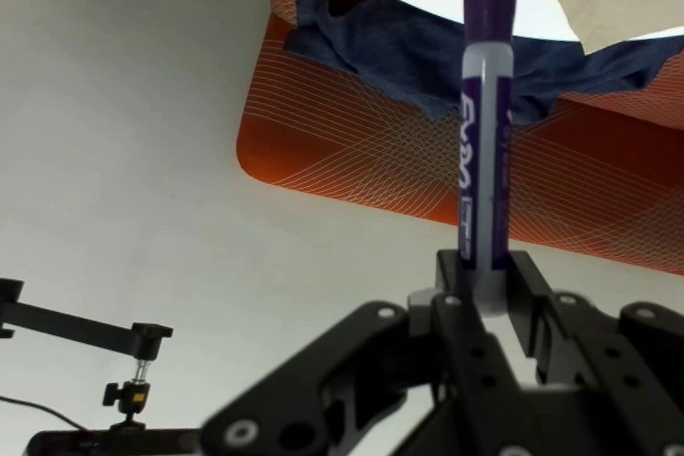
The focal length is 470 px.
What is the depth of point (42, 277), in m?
1.073
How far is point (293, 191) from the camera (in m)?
1.150
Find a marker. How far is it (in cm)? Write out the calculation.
Location: (486, 164)
Endpoints: (461, 156), (507, 157)
Apparent span = √((507 − 461)² + (157 − 156)²) = 46 px
True span ≈ 1.6 cm
Distance = focal length × true span / apparent span = 470 × 1.6 / 46 = 16.3 cm
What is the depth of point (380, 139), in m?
1.069
